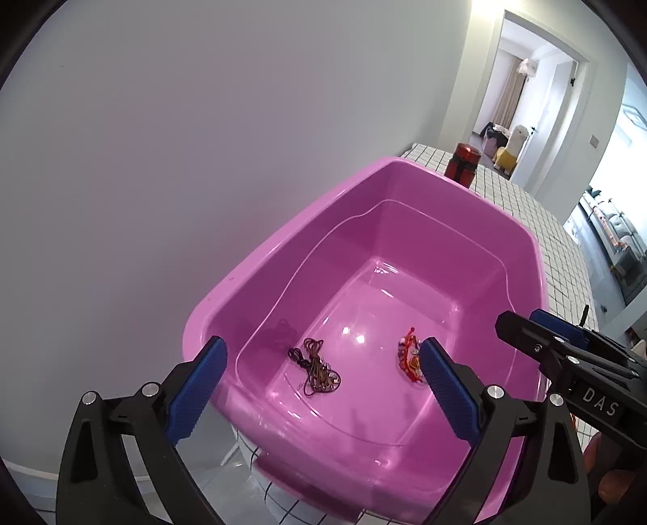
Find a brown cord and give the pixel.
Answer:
(313, 366)

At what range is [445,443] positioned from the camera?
0.185m

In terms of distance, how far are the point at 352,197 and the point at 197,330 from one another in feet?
0.657

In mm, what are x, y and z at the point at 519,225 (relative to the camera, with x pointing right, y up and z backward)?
(266, 62, -255)

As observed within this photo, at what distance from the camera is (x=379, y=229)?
38.5 cm

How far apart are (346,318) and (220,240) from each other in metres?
0.204

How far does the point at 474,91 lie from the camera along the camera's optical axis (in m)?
1.302

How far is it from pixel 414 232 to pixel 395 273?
8.5 cm

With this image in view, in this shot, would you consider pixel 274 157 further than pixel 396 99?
No

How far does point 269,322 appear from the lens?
0.716ft

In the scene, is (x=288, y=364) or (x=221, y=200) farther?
(x=288, y=364)

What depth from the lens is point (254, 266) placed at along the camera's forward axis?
16.6 centimetres

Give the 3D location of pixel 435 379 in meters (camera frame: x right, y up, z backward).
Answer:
(0.047, -0.046, -0.090)

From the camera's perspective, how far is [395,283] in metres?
0.404

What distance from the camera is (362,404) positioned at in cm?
27.8

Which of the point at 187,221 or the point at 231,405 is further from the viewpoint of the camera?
the point at 187,221

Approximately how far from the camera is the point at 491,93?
3.317 meters

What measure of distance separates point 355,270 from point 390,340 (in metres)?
0.124
